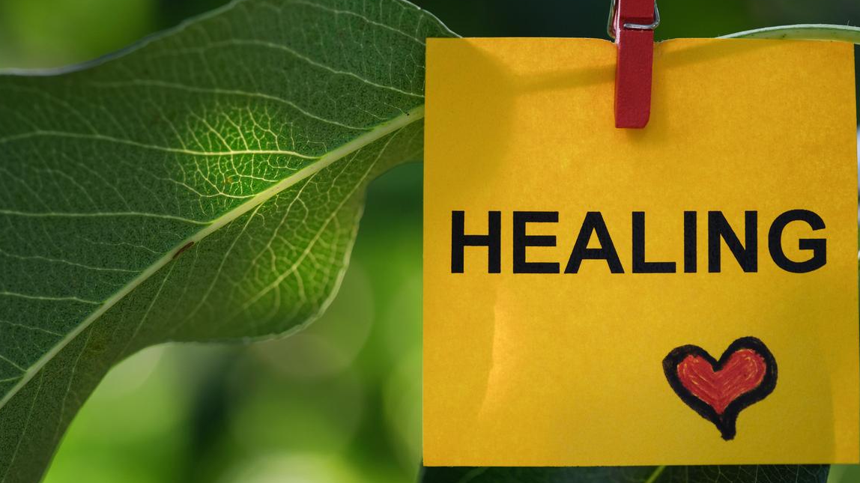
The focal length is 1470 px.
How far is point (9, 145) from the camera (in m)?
0.246
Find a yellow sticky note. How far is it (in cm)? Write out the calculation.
Pixel: (640, 254)
Opposite edges: (428, 237), (855, 276)
Apparent size = √((855 − 428)² + (276 − 237)²) = 429 px
Real size ≈ 7.6 cm
Depth = focal length × real size ÷ apparent size = 1470 × 7.6 ÷ 429 = 26.0 cm
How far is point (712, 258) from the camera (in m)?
0.260
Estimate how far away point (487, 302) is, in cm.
26.1
